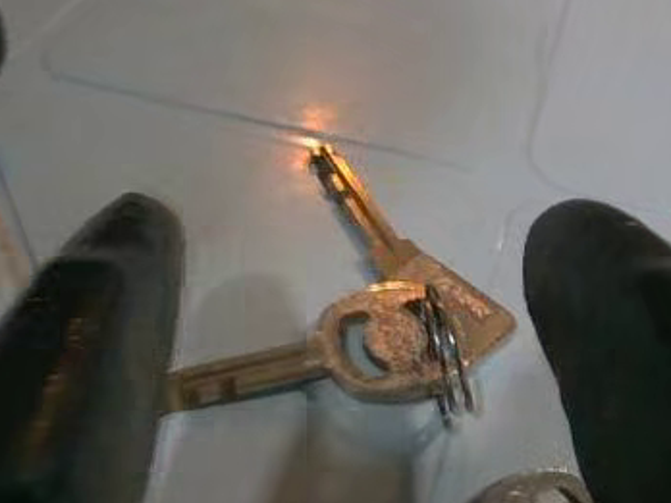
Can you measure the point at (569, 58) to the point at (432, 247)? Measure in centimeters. 7.7 cm
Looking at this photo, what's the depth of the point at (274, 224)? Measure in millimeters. 140 mm
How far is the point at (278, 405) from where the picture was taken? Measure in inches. 4.6 in
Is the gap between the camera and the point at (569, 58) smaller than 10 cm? no
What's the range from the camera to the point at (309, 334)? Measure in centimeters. 12.5 cm
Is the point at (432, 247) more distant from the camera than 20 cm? no
